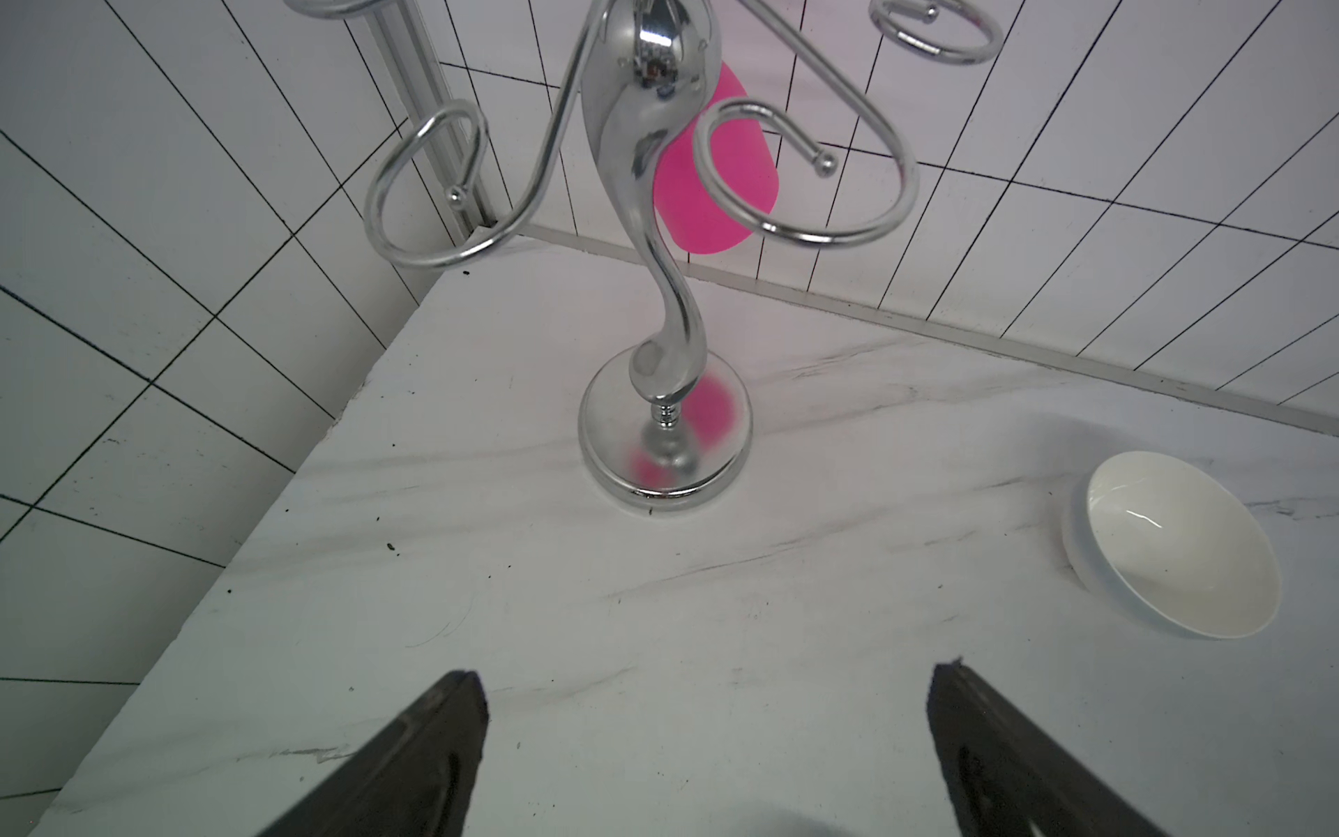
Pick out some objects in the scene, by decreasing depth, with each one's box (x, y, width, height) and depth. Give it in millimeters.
- chrome mug rack: [285, 0, 718, 510]; 376 mm
- white bowl: [1061, 451, 219, 188]; 356 mm

